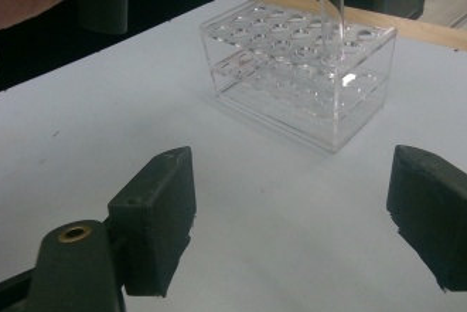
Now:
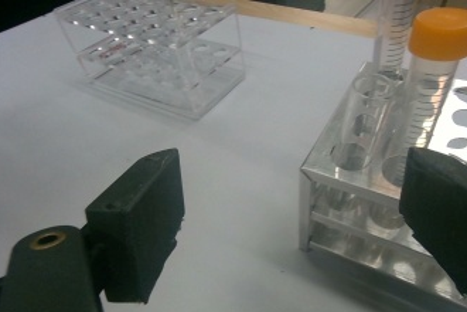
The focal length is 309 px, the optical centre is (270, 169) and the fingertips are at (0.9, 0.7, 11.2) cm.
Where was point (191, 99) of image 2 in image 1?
[334, 131]
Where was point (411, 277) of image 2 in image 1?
out of view
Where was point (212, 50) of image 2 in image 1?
[357, 76]
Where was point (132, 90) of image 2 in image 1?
[262, 110]
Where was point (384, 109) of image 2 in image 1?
out of view
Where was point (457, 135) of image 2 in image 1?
out of view
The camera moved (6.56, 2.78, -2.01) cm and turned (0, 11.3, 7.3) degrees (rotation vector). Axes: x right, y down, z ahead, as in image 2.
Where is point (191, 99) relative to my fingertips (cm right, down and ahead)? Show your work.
Same point in image 1: (334, 131)
Lens distortion: small
Without the rotation = (334, 131) rotated by (0, -11.3, -7.3) degrees = (267, 128)
Parallax in x = 267 − 191 = 76 px
Pixels from centre = 267 − 270 = -3 px
Depth = (focal length × move right − pixels from centre × move ahead) / parallax = (309 × 6.56 − (-3) × (-2.01)) / 76 = (2027.04 − 6.03) / 76 = 2021.01 / 76 = 26.6 cm
Right of the camera = (x − centre x) × depth / focal length = (191 − 270) × 26.6 / 309 = -6.8 cm
Down from the camera = (y − centre y) × depth / focal length = (99 − 169) × 26.6 / 309 = -6.0 cm
Offset = (right, down, depth) − fingertips = (-6.8, -6.0, 26.6) − (0.9, 0.7, 11.2) = (-7.7, -6.7, 15.4) cm
Would closing now pinch that exact spot? no
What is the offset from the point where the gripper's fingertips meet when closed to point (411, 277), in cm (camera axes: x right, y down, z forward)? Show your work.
Same point in image 1: out of view, so can't triangulate
Estimated depth ≈ 16.2 cm
Right of the camera = (x − centre x) × depth / focal length = (411 − 270) × 16.2 / 309 = 7.4 cm
Down from the camera = (y − centre y) × depth / focal length = (277 − 169) × 16.2 / 309 = 5.7 cm
Offset = (right, down, depth) − fingertips = (7.4, 5.7, 16.2) − (0.9, 0.7, 11.2) = (6.5, 5.0, 5.0) cm
Would closing now pinch that exact spot? no
